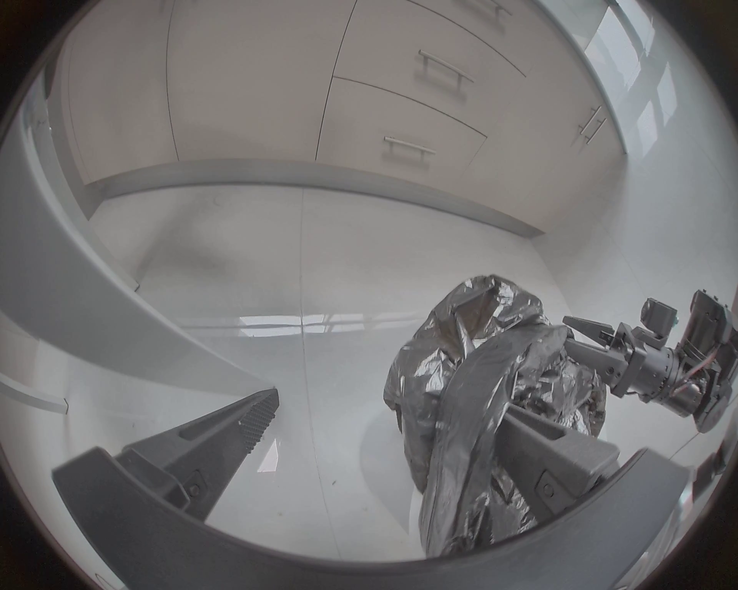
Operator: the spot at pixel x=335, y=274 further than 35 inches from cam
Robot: no
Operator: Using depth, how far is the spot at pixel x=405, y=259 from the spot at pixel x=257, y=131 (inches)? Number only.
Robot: 20
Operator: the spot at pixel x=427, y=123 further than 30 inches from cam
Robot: no
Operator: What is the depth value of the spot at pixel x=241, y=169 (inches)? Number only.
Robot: 18
